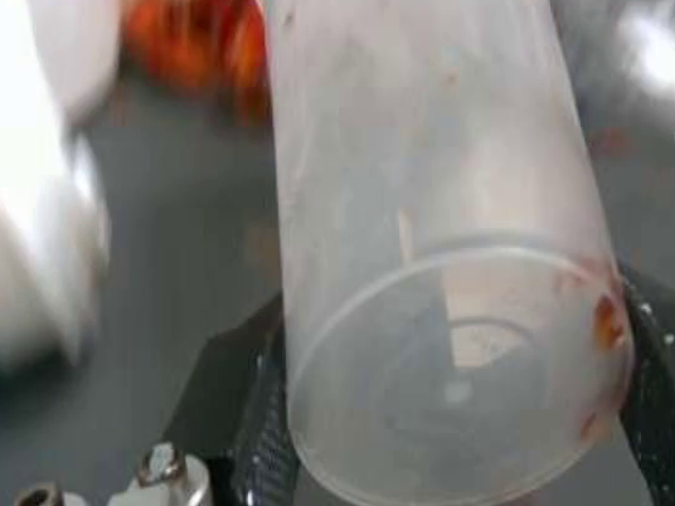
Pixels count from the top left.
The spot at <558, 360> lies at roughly 91 mm from the camera.
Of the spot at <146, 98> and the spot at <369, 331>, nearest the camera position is the spot at <369, 331>.
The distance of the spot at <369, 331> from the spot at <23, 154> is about 81 mm.
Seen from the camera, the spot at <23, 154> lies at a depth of 128 mm.
